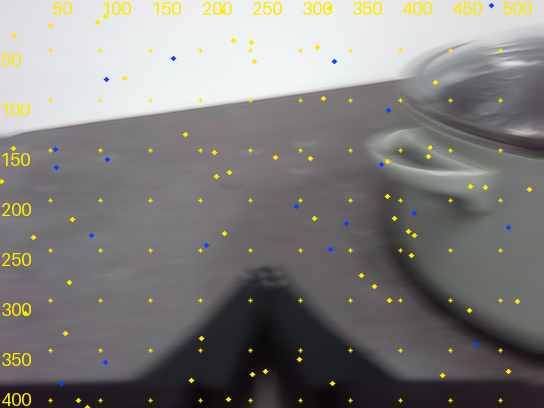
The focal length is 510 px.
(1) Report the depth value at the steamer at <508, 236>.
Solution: It's 26.7 centimeters away.
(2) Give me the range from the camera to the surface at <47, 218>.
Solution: 51.5 centimeters, roughly.
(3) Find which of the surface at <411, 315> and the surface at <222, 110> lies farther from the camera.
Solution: The more distant is the surface at <222, 110>.
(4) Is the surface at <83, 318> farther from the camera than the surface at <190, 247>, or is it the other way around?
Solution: The surface at <190, 247> is farther.
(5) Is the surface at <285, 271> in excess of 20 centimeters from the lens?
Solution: Yes
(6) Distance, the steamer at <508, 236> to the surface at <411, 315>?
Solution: About 10.4 centimeters apart.
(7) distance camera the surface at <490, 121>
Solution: Estimated at 38.9 centimeters.
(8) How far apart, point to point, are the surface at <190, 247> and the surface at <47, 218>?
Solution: About 17.3 centimeters, straight-line.
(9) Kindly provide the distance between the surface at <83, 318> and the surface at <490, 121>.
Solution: About 33.7 centimeters, straight-line.
